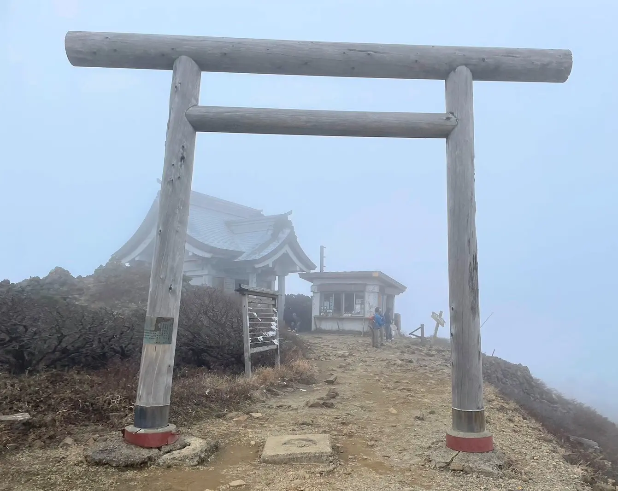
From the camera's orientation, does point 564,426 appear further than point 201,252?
No

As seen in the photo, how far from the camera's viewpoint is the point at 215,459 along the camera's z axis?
415 centimetres

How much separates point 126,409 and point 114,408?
14 centimetres

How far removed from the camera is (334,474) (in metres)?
3.86

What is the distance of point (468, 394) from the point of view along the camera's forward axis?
435 cm

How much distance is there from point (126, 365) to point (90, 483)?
317cm

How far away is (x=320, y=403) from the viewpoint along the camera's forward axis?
6.54 metres

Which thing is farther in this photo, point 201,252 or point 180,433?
point 201,252

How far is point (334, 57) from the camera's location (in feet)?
16.3

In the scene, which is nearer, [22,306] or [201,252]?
[22,306]

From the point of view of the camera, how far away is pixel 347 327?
20578 millimetres

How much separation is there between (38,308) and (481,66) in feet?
24.4

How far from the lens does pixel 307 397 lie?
723 centimetres

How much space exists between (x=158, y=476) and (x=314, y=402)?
3131 mm

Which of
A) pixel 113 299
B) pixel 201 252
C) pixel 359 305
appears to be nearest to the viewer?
pixel 113 299

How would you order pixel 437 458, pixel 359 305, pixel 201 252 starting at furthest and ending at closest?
1. pixel 359 305
2. pixel 201 252
3. pixel 437 458

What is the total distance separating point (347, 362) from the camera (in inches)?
448

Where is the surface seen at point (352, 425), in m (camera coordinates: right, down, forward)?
(0.55, 2.29, 5.59)

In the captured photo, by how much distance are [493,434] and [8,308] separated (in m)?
7.15

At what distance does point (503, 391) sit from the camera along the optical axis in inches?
448

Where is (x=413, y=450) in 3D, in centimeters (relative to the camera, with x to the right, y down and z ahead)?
(110, 215, 461)

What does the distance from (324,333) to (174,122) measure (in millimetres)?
16613

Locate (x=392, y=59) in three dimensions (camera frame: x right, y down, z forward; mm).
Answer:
(938, -2095, 4949)
